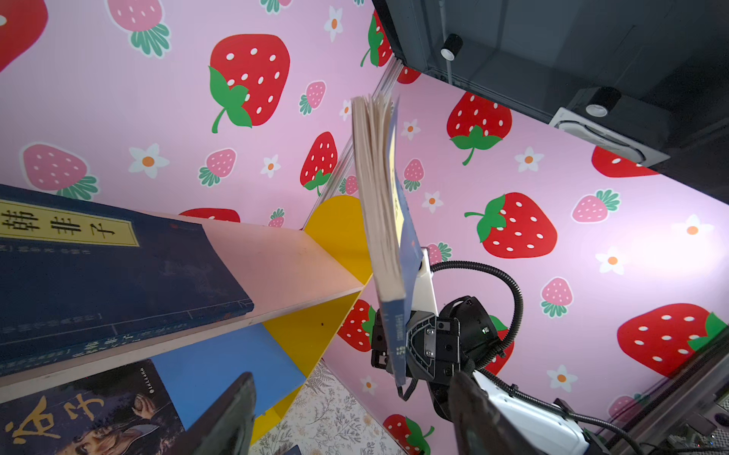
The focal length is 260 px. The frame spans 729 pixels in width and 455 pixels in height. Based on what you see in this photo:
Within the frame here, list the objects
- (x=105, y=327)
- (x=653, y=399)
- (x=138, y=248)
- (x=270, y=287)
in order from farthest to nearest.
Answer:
(x=653, y=399), (x=270, y=287), (x=138, y=248), (x=105, y=327)

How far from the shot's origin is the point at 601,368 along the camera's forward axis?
24.73 inches

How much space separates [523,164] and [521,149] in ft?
0.125

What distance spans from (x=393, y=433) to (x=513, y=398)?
0.587 metres

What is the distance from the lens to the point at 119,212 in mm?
235

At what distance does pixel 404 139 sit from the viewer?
2.741 ft

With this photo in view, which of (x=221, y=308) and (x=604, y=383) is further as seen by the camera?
(x=604, y=383)

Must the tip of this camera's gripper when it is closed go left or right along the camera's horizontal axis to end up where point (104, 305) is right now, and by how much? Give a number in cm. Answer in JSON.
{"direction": "left", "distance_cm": 17.1}

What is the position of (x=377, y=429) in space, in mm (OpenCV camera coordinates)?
(75, 547, 783)

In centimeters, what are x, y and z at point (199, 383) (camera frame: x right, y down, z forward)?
(-27.8, 24.2, 45.9)

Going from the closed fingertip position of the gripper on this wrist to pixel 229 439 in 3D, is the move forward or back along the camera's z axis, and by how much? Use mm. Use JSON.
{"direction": "back", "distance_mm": 25}

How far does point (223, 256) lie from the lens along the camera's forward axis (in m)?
0.340

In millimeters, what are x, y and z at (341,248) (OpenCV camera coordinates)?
(-28, 21, 569)

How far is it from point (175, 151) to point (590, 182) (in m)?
0.938

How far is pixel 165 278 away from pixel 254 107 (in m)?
0.454

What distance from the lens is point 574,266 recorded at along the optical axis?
64.4cm

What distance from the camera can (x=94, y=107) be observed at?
1.218 ft

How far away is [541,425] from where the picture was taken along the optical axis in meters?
0.376

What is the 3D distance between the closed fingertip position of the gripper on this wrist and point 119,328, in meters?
0.175

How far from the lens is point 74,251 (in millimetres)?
189

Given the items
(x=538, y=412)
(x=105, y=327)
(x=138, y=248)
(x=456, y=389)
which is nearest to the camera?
(x=456, y=389)

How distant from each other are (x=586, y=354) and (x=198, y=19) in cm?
105.4

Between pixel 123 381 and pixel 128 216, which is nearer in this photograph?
pixel 128 216

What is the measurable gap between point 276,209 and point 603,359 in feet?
3.117

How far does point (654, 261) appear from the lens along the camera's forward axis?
58.5 centimetres

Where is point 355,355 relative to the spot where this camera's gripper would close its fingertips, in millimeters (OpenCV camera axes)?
(7, 332, 806)

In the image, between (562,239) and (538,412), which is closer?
(538,412)
